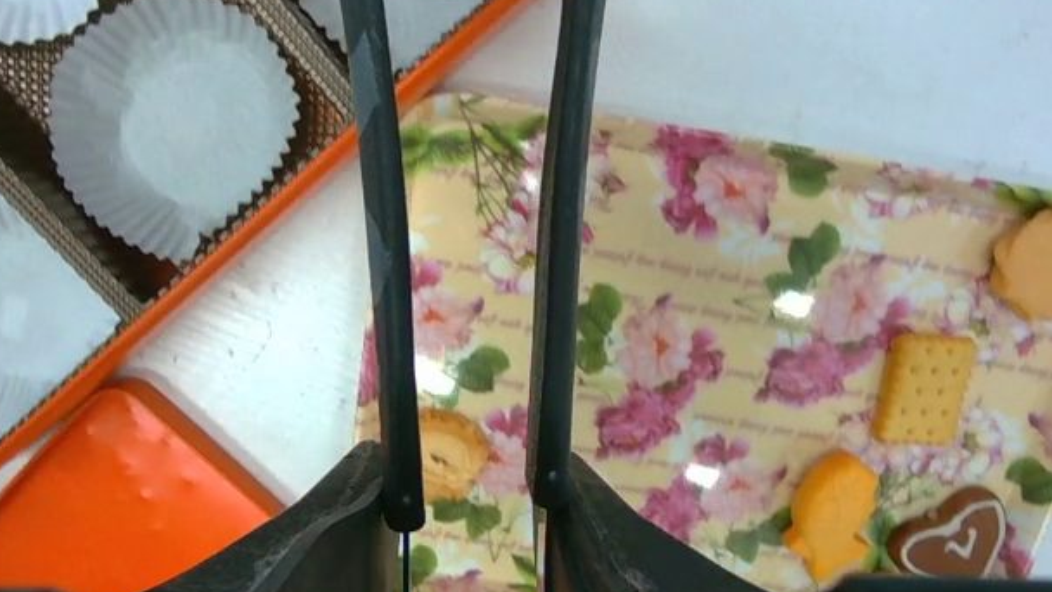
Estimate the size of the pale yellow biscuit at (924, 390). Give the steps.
Actual size ≈ 4.5 cm
Endpoints: (913, 443), (936, 336)
Apparent size = √((936 − 913)² + (443 − 336)²) = 109 px
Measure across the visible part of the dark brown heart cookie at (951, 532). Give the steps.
Actual size ≈ 4.7 cm
Endpoints: (893, 532), (1004, 532)
Apparent size = 1004 − 893 = 111 px
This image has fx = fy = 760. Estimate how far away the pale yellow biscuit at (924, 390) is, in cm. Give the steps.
Distance = focal length × actual size / apparent size = 760 × 4.5 / 109 = 31.4 cm
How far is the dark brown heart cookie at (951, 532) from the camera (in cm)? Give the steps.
Distance = focal length × actual size / apparent size = 760 × 4.7 / 111 = 32.2 cm
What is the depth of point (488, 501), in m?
0.327
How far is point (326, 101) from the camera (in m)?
0.249
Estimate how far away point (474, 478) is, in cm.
32.0
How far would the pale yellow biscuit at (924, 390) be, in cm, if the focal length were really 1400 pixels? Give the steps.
Distance = focal length × actual size / apparent size = 1400 × 4.5 / 109 = 57.8 cm
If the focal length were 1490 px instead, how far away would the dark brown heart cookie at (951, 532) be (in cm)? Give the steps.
Distance = focal length × actual size / apparent size = 1490 × 4.7 / 111 = 63.1 cm
